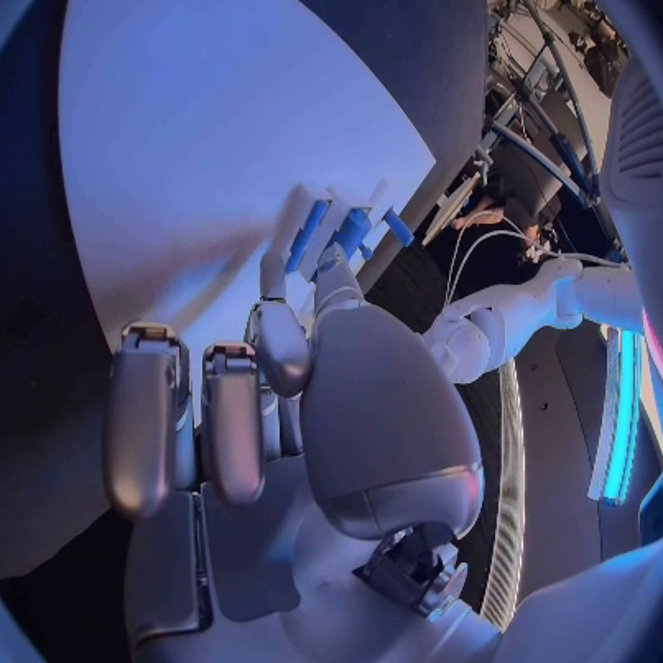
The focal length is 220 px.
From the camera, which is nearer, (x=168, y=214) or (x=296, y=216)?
(x=168, y=214)

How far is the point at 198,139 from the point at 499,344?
41.2 centimetres

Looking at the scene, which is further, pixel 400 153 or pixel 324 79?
pixel 400 153

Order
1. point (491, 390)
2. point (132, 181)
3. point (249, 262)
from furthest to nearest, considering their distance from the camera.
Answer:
point (491, 390) → point (249, 262) → point (132, 181)

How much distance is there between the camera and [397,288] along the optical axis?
5.815 ft

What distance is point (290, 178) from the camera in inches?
4.21

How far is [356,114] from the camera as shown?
10.4cm

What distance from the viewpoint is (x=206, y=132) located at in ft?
0.186

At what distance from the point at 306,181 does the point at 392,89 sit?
78 mm

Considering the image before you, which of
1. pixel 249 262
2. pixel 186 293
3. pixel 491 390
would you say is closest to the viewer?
pixel 186 293

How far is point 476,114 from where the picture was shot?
262mm

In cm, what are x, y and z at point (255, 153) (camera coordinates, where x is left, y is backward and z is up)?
(3.2, -8.0, 6.2)

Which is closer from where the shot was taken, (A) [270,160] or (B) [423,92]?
(A) [270,160]

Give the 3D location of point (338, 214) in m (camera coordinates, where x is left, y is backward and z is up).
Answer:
(-0.005, -0.143, 0.064)

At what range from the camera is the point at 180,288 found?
3.84 inches

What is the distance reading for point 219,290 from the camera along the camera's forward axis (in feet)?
0.419

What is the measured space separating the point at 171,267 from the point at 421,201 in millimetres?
477

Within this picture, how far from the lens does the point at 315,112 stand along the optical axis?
0.085m

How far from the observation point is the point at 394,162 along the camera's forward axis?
0.604 ft

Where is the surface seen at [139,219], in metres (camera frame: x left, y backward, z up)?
(0.068, -0.056, 0.032)

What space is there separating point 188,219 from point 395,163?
193 mm

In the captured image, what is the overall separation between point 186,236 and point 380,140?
0.145m

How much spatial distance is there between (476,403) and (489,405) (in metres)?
0.368
